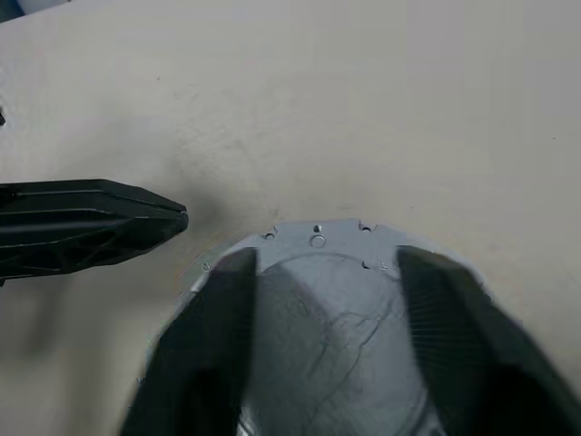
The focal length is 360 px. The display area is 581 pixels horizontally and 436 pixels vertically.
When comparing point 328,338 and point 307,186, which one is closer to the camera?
point 328,338

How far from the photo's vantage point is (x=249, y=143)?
0.733 ft

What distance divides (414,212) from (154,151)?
0.548ft

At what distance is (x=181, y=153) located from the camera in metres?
0.228

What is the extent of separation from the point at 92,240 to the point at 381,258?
0.311 feet

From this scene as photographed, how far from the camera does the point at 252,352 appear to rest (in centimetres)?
8.6

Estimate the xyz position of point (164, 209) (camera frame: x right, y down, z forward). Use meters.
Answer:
(-0.046, -0.004, 0.133)

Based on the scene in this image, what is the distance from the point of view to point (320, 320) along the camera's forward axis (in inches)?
3.56

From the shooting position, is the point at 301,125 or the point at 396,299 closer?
the point at 396,299

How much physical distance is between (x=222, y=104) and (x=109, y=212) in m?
0.157

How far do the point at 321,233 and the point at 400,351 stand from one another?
0.139 feet

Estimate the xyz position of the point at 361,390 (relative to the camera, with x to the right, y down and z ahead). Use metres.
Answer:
(0.016, 0.038, 0.079)

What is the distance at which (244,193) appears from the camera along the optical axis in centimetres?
19.7

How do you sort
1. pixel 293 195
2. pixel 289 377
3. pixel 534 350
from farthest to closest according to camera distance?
pixel 293 195 → pixel 289 377 → pixel 534 350

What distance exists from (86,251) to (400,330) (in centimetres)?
10.5

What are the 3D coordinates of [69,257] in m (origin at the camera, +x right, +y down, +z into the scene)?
(-0.076, 0.013, 0.122)

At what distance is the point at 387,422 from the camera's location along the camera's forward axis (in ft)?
0.245

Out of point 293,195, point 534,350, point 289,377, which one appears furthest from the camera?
point 293,195

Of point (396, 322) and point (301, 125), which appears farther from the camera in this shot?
point (301, 125)

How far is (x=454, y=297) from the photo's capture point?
0.072 metres

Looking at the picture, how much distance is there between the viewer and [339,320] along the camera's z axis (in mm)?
90

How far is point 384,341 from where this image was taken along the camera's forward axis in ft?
0.280

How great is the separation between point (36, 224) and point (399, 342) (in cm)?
11.6
